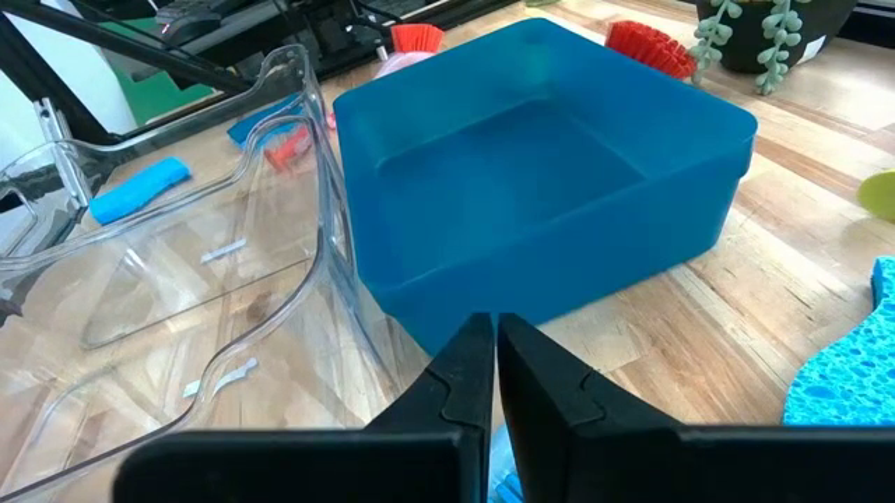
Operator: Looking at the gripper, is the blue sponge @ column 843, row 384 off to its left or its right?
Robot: right
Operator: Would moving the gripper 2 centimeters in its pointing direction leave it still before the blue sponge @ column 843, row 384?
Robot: Yes
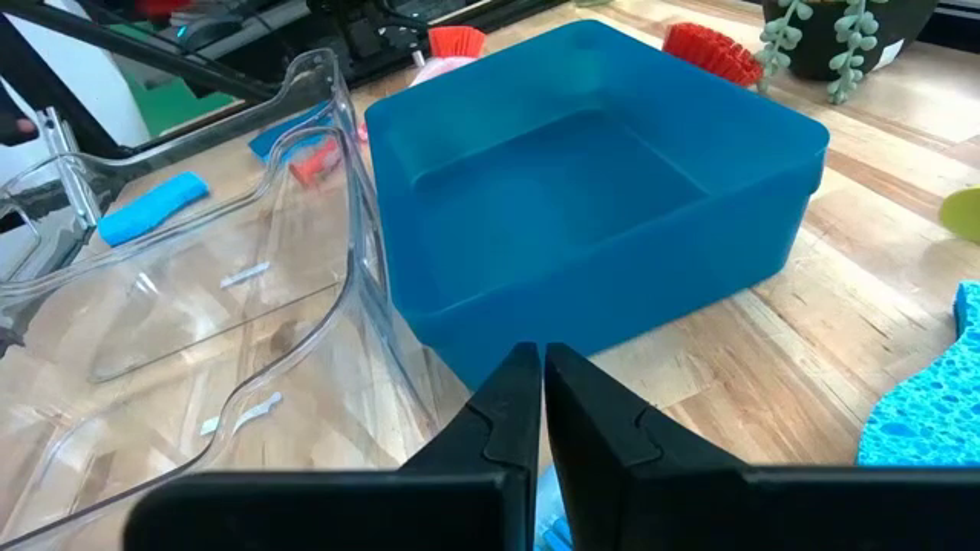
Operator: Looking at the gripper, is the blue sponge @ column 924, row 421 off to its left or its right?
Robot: right
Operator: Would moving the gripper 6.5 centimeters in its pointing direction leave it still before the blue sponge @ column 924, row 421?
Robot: No
